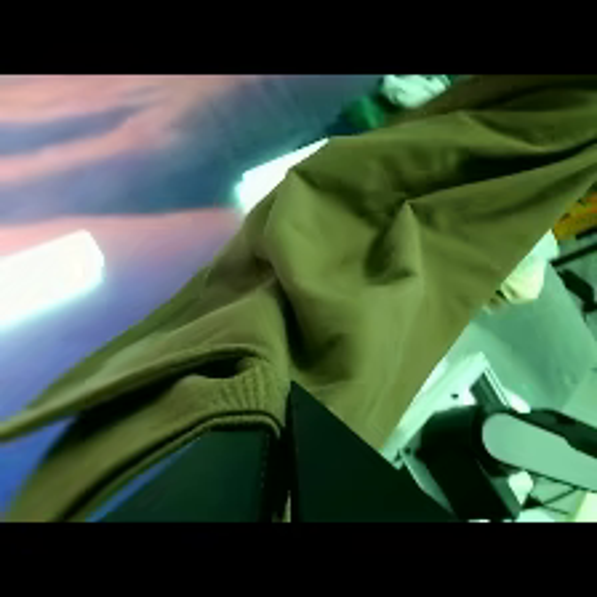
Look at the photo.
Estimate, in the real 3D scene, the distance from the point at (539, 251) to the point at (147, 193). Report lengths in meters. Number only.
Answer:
0.623
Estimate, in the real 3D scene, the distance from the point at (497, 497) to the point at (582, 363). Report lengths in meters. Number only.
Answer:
0.522
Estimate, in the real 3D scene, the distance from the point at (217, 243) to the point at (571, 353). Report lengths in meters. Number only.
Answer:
0.728
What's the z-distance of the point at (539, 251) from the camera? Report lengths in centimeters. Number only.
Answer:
99.0
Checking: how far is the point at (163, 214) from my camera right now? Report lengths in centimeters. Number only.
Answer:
69.4
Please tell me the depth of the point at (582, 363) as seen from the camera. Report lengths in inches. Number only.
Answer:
44.9
